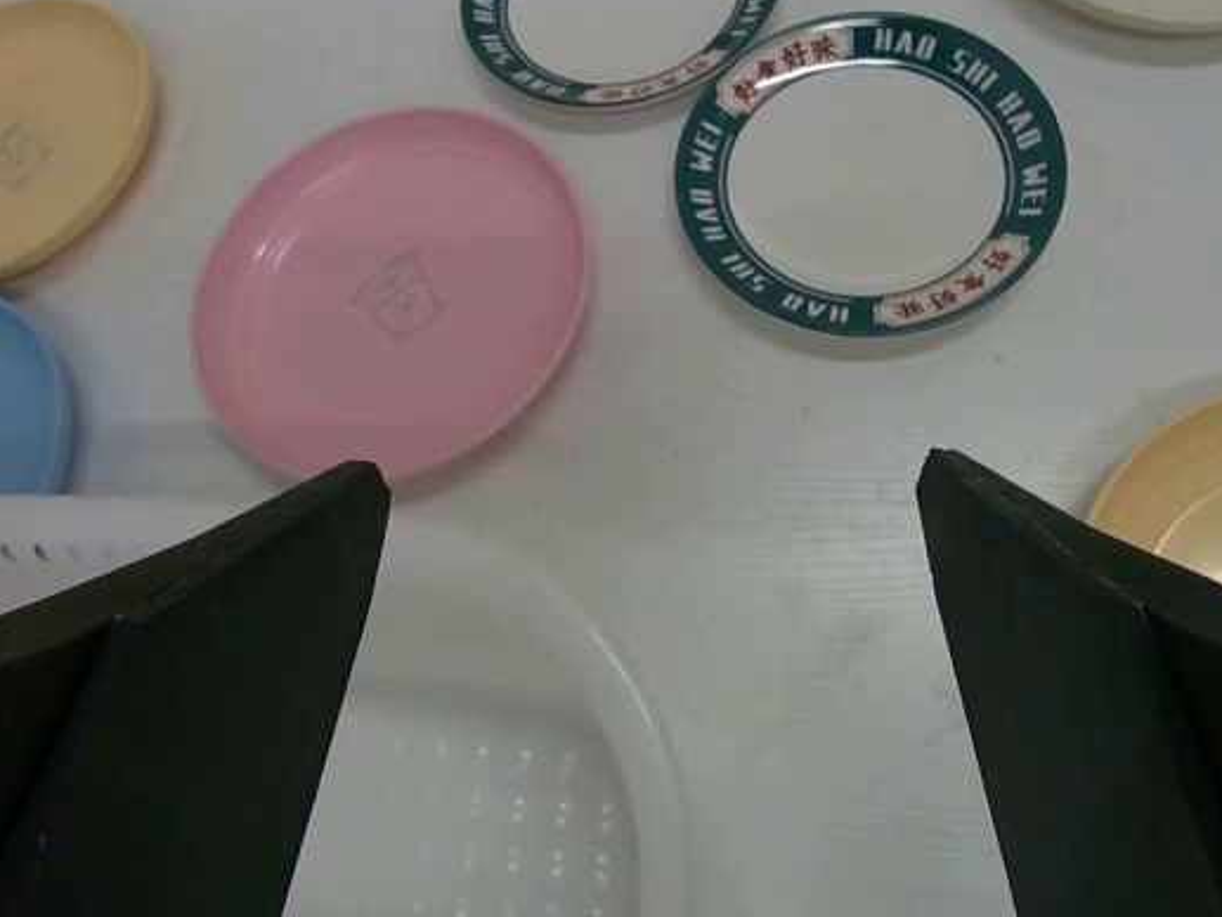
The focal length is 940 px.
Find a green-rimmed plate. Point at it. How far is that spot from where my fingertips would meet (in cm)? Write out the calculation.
Where the fingertips would meet: at (650, 477), depth ≈ 14.9 cm
Green-rimmed plate: at (871, 173), depth ≈ 44.8 cm
Forward = object depth - fingertip depth = 44.8 - 14.9 = 29.9 cm
Right of the fingertips ≈ 9.5 cm
Down from the fingertips ≈ -10.7 cm
Total distance = √(forward² + right² + down²) = √(29.9² + 9.5² + (-10.7)²) = 33.1 cm
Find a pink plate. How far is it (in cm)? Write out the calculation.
Pixel: (391, 296)
Edge pixels: (216, 413), (564, 181)
Span in pixels = √((564 - 216)² + (413 - 181)²) = 418 px
Actual span ≈ 19.6 cm
Distance = focal length · actual span / span in pixels = 940 · 19.6 / 418 = 44.1 cm
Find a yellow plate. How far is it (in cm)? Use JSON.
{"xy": [41, 83], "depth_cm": 55.8}
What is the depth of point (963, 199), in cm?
43.5
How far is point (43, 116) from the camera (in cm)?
54.7
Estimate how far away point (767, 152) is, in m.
0.459
